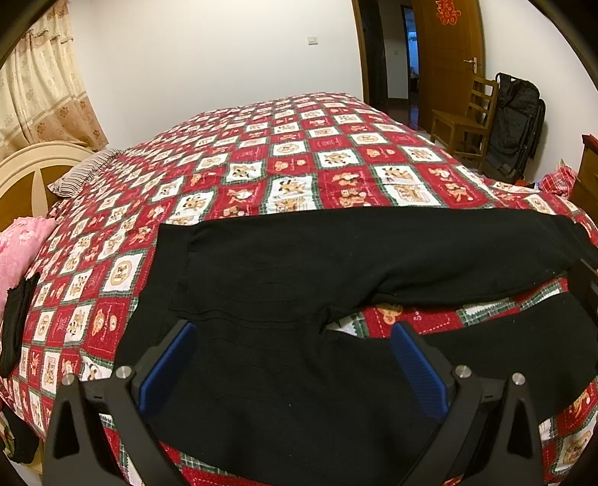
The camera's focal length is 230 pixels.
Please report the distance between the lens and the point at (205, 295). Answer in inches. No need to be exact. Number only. 9
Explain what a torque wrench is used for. A torque wrench is used to tighten a bolt or nut to a specific torque.
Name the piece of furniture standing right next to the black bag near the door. A wooden chair is standing next to the black bag.
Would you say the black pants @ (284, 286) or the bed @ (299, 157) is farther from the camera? bed
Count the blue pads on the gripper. There are two blue pads on the gripper.
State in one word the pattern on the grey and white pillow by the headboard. Striped
